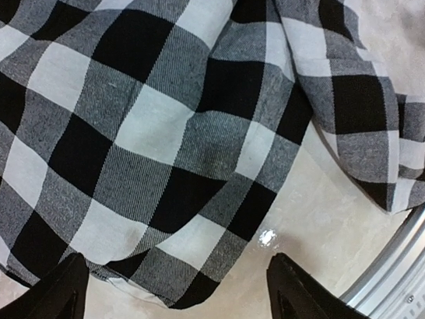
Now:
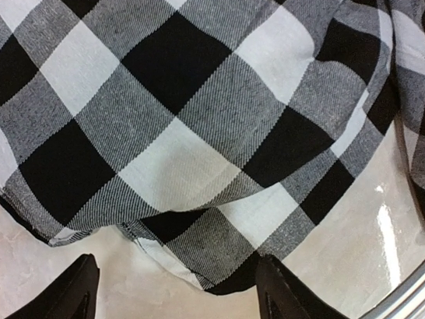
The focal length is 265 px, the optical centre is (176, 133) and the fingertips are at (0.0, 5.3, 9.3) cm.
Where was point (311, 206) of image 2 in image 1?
[239, 226]
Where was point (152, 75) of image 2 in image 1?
[69, 171]
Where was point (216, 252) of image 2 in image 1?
[167, 278]
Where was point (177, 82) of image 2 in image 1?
[85, 173]
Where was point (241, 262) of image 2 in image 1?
[190, 282]
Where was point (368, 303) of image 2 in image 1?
[339, 289]
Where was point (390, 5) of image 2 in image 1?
[279, 13]
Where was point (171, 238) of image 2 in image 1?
[131, 274]
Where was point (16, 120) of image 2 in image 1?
[0, 218]
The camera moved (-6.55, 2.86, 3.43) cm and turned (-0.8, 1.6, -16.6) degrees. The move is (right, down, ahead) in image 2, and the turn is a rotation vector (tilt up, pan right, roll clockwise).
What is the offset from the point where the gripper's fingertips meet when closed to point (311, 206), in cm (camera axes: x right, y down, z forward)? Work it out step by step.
In image 1: (239, 226)
Lens distortion: too large to triangulate
Depth ≈ 14.8 cm
Right of the camera ≈ 8.5 cm
Down from the camera ≈ 4.6 cm
From the fingertips = (right, down, depth) - fingertips = (8.5, 4.6, 14.8) - (0.0, 5.3, 9.3) = (8.5, -0.7, 5.5) cm
Between the fingers? no
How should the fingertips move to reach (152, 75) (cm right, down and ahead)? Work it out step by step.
In image 1: (69, 171)
Lens distortion: too large to triangulate
Depth ≈ 12.4 cm
Right of the camera = (x - centre x) · depth / focal length = (152 - 176) · 12.4 / 265 = -1.1 cm
Down from the camera = (y - centre y) · depth / focal length = (75 - 133) · 12.4 / 265 = -2.7 cm
From the fingertips = (right, down, depth) - fingertips = (-1.1, -2.7, 12.4) - (0.0, 5.3, 9.3) = (-1.1, -8.0, 3.1) cm
Between the fingers? no
